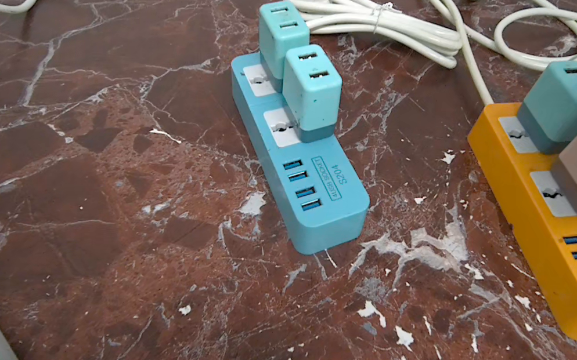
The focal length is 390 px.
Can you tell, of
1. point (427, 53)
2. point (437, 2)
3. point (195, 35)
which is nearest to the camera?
point (427, 53)

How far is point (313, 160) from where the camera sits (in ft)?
0.849

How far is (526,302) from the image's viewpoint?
0.788ft

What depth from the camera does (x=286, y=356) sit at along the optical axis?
0.218 metres

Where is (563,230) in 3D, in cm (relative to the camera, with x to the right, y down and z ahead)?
(17.1, 2.9, 23.6)

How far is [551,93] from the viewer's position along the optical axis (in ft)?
0.850

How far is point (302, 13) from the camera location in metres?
0.382

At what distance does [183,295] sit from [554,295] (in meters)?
0.226

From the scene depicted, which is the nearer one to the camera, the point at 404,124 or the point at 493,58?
the point at 404,124

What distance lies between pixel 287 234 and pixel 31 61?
0.897 ft

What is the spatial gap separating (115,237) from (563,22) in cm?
50.0

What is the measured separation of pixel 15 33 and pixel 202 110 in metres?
0.202

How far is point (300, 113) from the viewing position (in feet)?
0.820

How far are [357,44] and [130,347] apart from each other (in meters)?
0.313

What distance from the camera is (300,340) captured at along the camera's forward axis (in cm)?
22.3

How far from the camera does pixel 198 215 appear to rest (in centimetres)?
26.8

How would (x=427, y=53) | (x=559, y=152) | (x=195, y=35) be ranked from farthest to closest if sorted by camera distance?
(x=195, y=35), (x=427, y=53), (x=559, y=152)

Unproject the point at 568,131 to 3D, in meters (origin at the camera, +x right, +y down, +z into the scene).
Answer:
(0.187, -0.031, 0.254)

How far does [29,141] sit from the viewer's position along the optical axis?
0.298 m

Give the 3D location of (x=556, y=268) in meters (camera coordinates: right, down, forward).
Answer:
(0.164, 0.050, 0.233)

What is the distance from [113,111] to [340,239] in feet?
0.674

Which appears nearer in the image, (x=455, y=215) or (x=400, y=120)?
(x=455, y=215)

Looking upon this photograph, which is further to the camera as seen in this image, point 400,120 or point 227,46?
point 227,46
